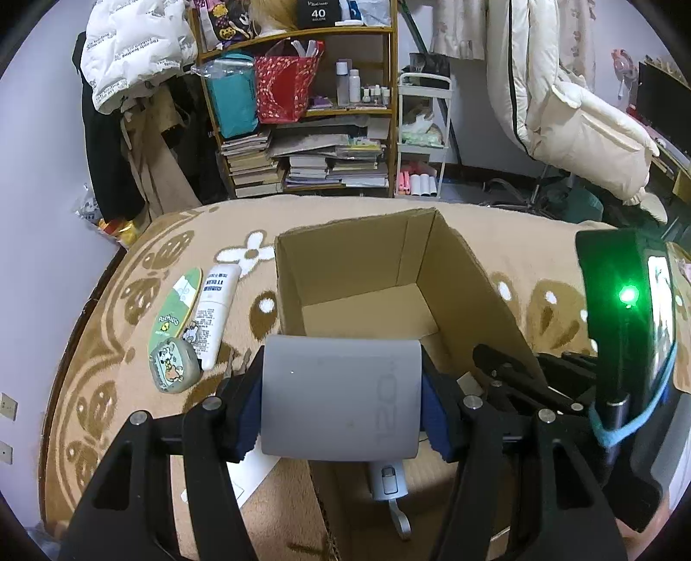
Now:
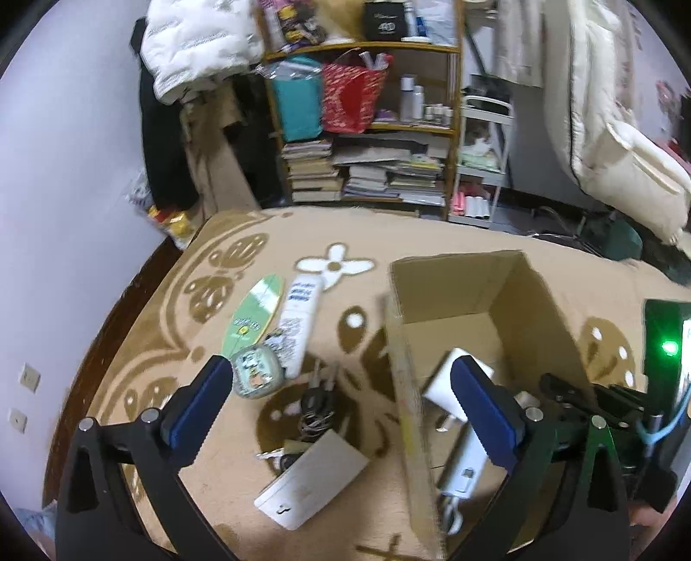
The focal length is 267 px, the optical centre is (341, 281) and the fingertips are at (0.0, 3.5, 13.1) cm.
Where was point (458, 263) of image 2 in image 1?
[357, 228]
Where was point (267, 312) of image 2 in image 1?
[186, 306]
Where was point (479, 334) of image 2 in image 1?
[407, 307]
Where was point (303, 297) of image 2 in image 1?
[216, 287]
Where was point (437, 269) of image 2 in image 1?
[334, 238]
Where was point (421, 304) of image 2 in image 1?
[328, 279]
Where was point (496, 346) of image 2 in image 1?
[426, 319]
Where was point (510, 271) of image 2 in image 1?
[428, 233]
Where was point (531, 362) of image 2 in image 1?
[463, 333]
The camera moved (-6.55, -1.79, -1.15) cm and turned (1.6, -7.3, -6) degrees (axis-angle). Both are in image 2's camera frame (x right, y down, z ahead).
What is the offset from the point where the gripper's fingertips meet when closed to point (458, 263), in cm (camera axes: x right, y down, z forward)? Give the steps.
Same point in image 1: (357, 228)
Lens distortion: too large to triangulate
Estimated depth: about 23.2 cm
Right of the camera: about 10.9 cm
Down from the camera: about -1.8 cm
From the fingertips = (right, down, depth) - fingertips = (10.9, -1.8, 23.2) - (0.0, 3.5, 13.1) = (10.9, -5.3, 10.1) cm
Would closing now pinch that exact spot? no
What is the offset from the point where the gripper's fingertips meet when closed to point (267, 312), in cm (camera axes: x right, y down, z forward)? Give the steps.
Same point in image 1: (186, 306)
Lens distortion: too large to triangulate
Estimated depth: about 33.0 cm
Right of the camera: about -9.4 cm
Down from the camera: about 3.9 cm
From the fingertips = (right, down, depth) - fingertips = (-9.4, 3.9, 33.0) - (0.0, 3.5, 13.1) = (-9.4, 0.4, 19.9) cm
Would closing now pinch that exact spot? no
